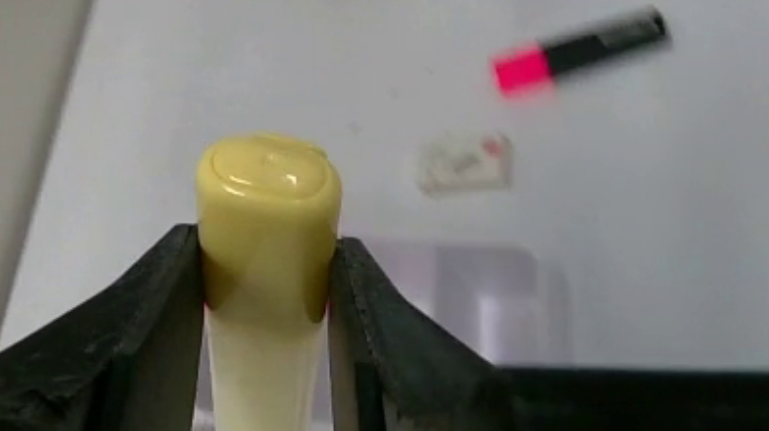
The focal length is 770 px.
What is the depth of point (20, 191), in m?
0.67
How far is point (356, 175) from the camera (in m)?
0.53
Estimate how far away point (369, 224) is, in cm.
50.3
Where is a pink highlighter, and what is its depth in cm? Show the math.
Pixel: (528, 67)
Opposite edges: (497, 78), (666, 26)
Apparent size = √((666 − 497)² + (78 − 26)²) = 177 px
True size ≈ 10.3 cm
Depth = focal length × true size / apparent size = 770 × 10.3 / 177 = 44.8 cm
